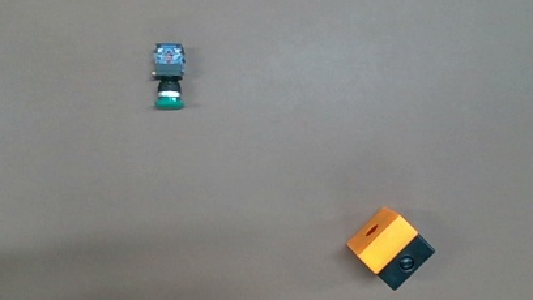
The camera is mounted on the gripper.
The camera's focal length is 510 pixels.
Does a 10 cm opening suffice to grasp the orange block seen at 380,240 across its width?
Yes.
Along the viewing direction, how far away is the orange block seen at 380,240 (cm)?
61 cm.
